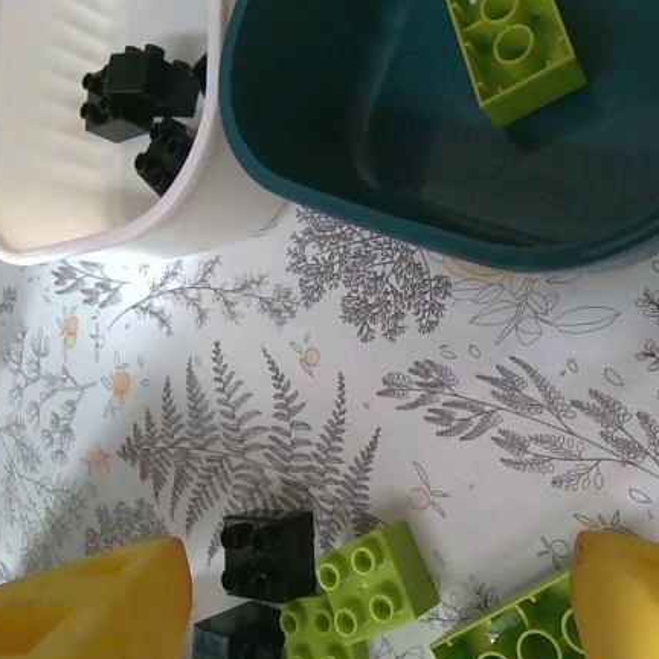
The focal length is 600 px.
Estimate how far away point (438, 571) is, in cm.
21.2
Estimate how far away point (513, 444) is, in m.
0.203
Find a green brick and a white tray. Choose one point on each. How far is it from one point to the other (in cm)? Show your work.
Green brick: pixel (377, 583), depth ≈ 20.3 cm
White tray: pixel (58, 189), depth ≈ 31.0 cm
Offset in the image plane ≈ 23.2 cm
Depth offset = 31.0 - 20.3 = 10.7 cm
Total distance = sqrt(offset in the image plane^2 + depth offset^2) = sqrt(23.2^2 + 10.7^2) = 25.5 cm
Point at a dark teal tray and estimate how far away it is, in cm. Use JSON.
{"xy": [354, 118], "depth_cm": 23.9}
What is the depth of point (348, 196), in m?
0.188
